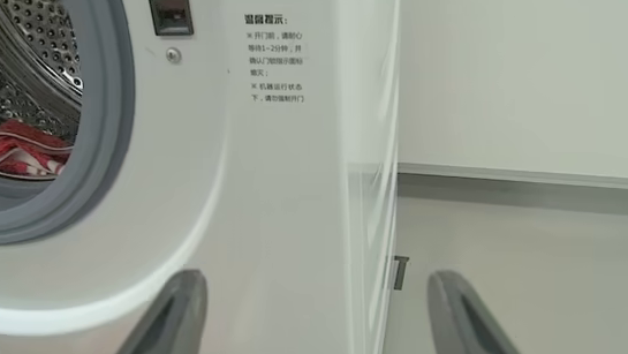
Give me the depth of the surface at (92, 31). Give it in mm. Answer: 305 millimeters
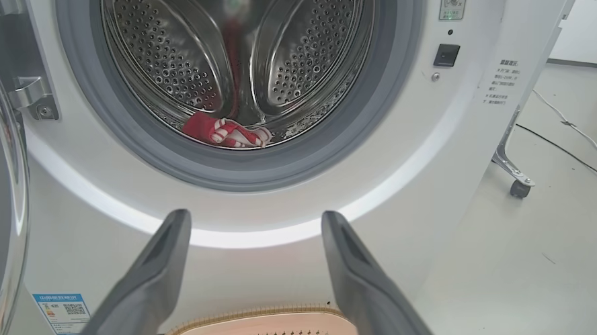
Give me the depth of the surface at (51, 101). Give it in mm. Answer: 274 millimeters
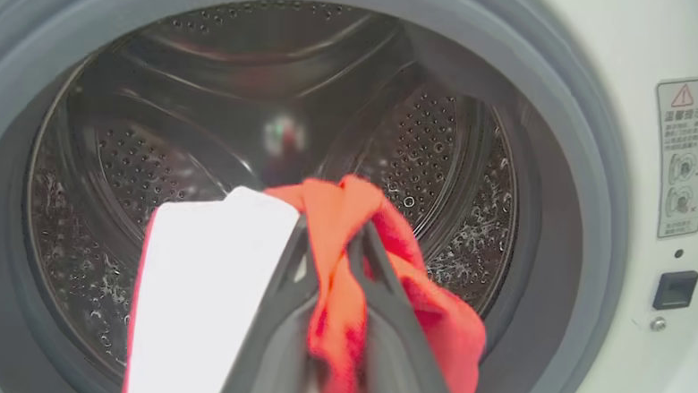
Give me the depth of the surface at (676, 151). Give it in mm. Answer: 183 millimeters
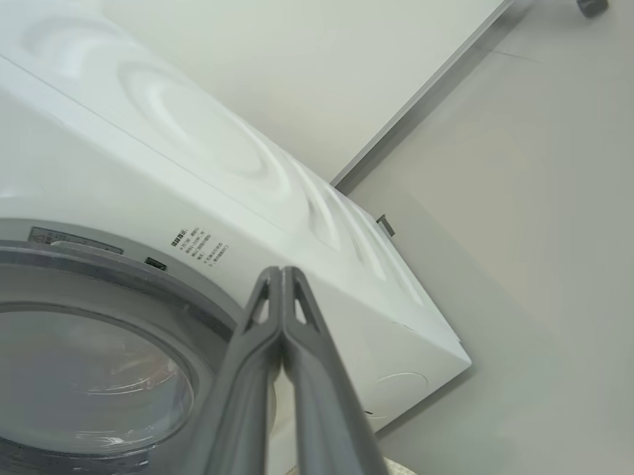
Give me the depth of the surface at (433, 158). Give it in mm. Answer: 825 millimeters
